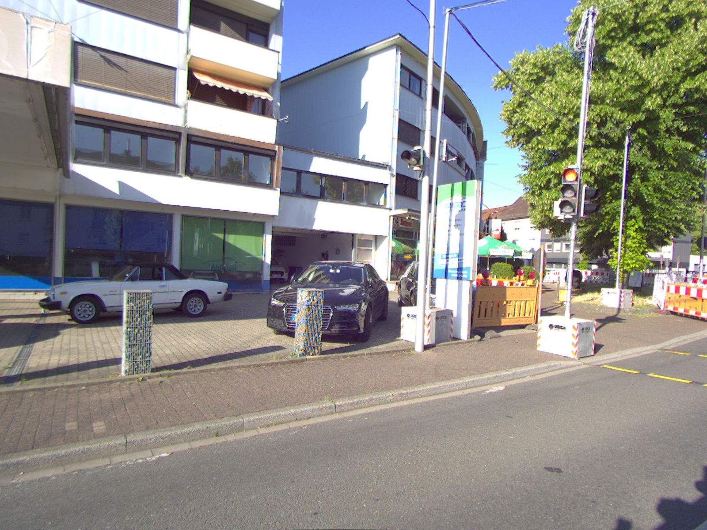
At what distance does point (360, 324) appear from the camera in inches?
310

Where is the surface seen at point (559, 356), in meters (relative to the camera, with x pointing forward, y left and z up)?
(7.55, -3.53, -1.50)

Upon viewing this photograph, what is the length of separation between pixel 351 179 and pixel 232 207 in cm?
820

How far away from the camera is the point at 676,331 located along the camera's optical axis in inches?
437

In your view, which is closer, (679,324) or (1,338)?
(1,338)

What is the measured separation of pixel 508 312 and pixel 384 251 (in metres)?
11.6

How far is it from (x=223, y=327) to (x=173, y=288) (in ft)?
7.44

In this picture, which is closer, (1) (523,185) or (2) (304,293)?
(2) (304,293)

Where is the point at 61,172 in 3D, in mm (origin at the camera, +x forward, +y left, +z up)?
(13566, 9265, 2824)

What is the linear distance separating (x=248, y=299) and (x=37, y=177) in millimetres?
7398

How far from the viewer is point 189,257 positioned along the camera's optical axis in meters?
16.5

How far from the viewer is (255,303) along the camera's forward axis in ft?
42.5

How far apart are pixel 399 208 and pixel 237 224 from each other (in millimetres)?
7859

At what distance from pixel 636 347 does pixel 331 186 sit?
17.7m

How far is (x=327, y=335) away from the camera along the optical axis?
8255mm

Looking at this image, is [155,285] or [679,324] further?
[679,324]

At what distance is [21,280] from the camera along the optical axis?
1362cm

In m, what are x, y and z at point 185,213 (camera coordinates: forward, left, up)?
(16.38, 6.39, 1.88)

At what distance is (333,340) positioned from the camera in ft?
25.6

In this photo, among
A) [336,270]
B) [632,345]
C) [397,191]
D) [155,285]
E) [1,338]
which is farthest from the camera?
[397,191]

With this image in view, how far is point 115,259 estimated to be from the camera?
1526 centimetres

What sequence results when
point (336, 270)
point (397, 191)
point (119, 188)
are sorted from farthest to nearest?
point (397, 191) > point (119, 188) > point (336, 270)

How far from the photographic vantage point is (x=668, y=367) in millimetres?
6942
